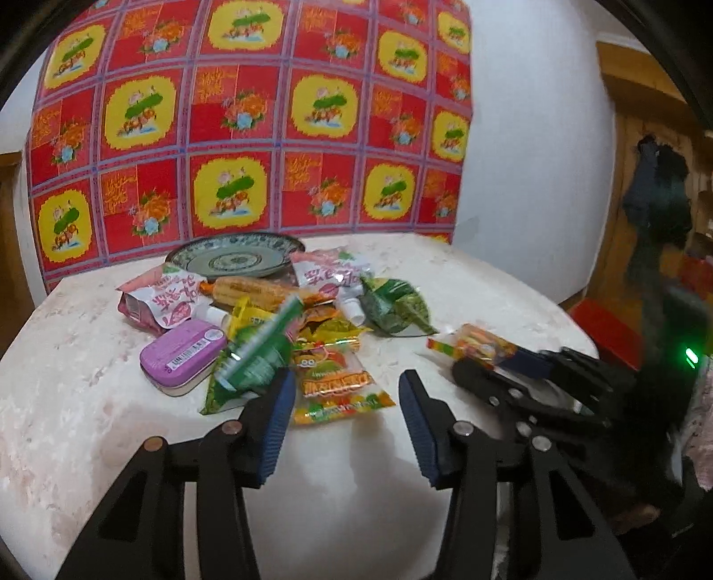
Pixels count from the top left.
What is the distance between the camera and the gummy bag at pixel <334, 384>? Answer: I'd estimate 0.132 m.
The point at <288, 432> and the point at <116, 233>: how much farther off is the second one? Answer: Depth difference is 0.171 m.
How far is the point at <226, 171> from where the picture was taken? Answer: Close to 0.347 m.
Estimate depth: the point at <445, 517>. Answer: Maybe 0.088 m.
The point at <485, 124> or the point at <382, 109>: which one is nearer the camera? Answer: Looks like the point at <382, 109>.
